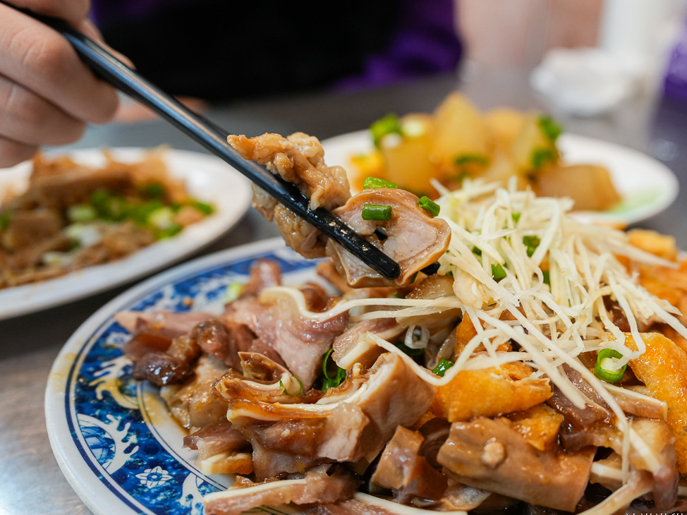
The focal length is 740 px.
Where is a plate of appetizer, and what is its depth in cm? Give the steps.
Position in the image: (507, 157)
Opposite edges: (323, 141), (675, 184)
Size in pixels = √((675 − 323)² + (184 − 141)²) = 355 px
True size ≈ 18.4 cm
Distance from the camera = focal length × true size ÷ size in pixels = 740 × 18.4 ÷ 355 = 38.4 cm
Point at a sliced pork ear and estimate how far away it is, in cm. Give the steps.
Position in the image: (345, 415)
Opposite edges: (248, 437), (434, 393)
Size in pixels = √((434 − 248)² + (437 − 393)²) = 191 px
True size ≈ 4.4 cm
Distance from the camera = focal length × true size ÷ size in pixels = 740 × 4.4 ÷ 191 = 17.0 cm
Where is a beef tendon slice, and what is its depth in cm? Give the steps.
Position in the image: (515, 464)
Opposite edges: (444, 444), (585, 486)
Size in pixels = √((585 − 444)² + (486 − 444)²) = 147 px
True size ≈ 3.3 cm
Distance from the camera = focal length × true size ÷ size in pixels = 740 × 3.3 ÷ 147 = 16.6 cm
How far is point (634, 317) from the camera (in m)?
0.202
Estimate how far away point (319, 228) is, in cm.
18.9
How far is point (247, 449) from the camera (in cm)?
18.6
